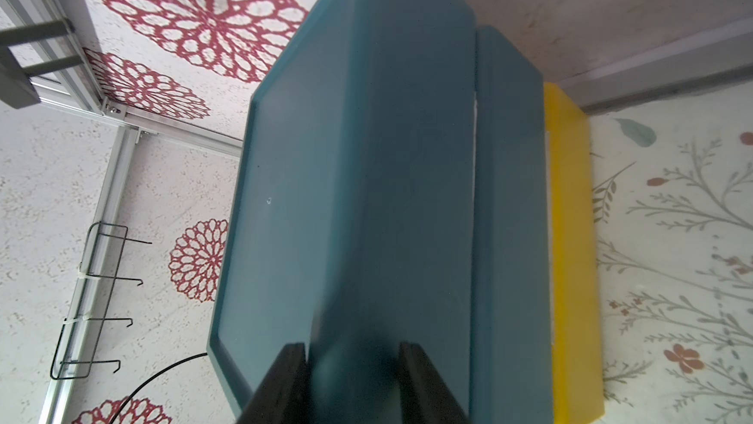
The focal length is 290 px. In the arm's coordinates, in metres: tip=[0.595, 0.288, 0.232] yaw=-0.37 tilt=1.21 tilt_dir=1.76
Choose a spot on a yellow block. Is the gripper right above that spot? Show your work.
Yellow block: pixel (577, 324)
Going straight down, the gripper lands at: (353, 362)
Gap right in the image ≈ 0.010 m
Gap up in the image ≈ 0.017 m
Image right, in the arm's axes = (cos(yaw), sin(yaw)) = (cos(-0.37), sin(-0.37)) = (0.932, -0.362)
Image up, in the arm's axes = (-sin(yaw), cos(yaw)) = (0.362, 0.932)
Move = gap right * image right + gap up * image up = 0.010 * (0.932, -0.362) + 0.017 * (0.362, 0.932) = (0.015, 0.012) m
Target = tip + move = (0.595, 0.288) + (0.015, 0.012) = (0.610, 0.300) m
Distance to move = sqrt(0.015^2 + 0.012^2) = 0.019 m
Lined up (within 0.02 m)? 0.019 < 0.02, so yes
